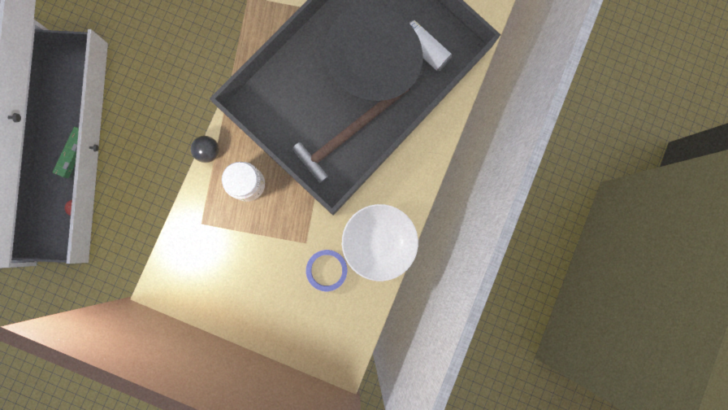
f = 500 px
depth reading for the can near (431, 48) ... 1.2 meters
the hammer near (339, 139) distance from viewpoint ... 1.2 meters
dist the hammer near (339, 139) to the can near (431, 48) ... 0.3 meters
